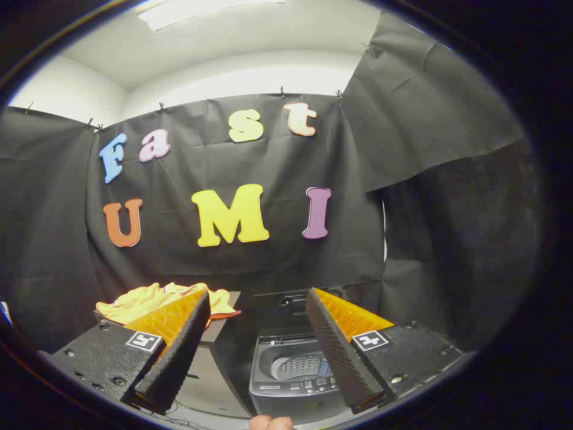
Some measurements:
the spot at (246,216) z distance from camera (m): 0.91
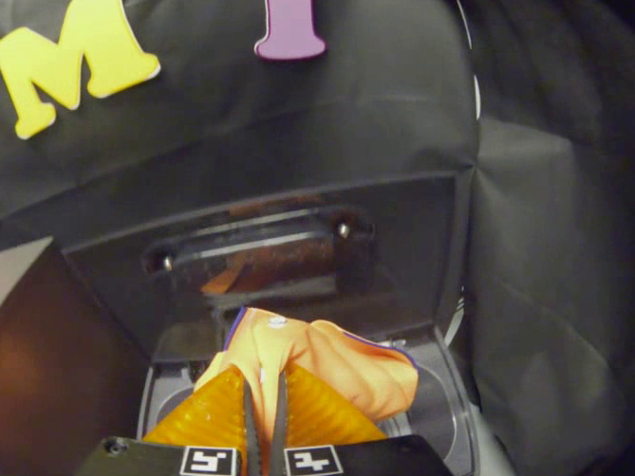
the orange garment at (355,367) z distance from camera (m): 0.15
